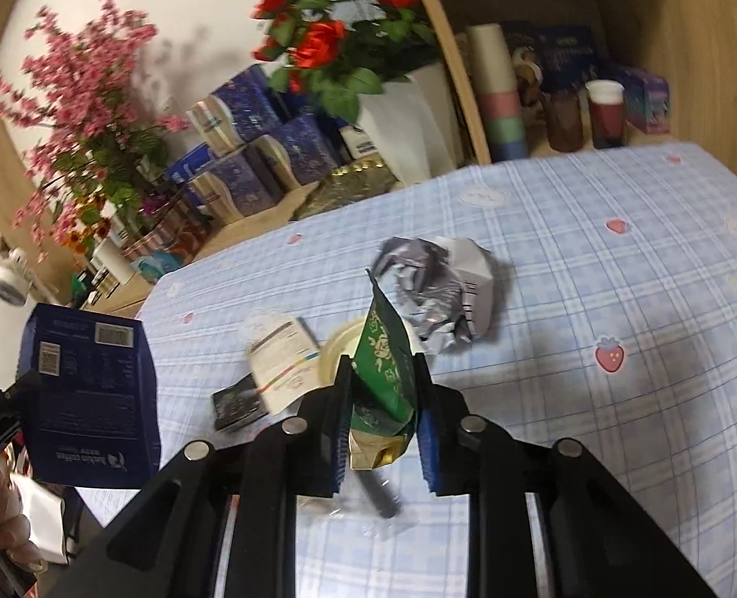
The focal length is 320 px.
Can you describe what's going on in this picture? A black two-jaw gripper reaches over a table covered with a pale blue checked cloth dotted with strawberries. Crumpled wrappers and other small items lie on the cloth, and a dark blue pouch is held up at the left. Behind the table are pink and red flowers, stacked blue boxes and a wooden shelf.
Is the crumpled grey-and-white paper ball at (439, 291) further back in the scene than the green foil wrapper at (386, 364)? yes
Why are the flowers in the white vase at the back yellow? They aren't yellow; the flowers in the white vase are red.
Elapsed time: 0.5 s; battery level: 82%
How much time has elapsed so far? 0.5 s
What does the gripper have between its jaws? It has a green and gold wrapper between its jaws.
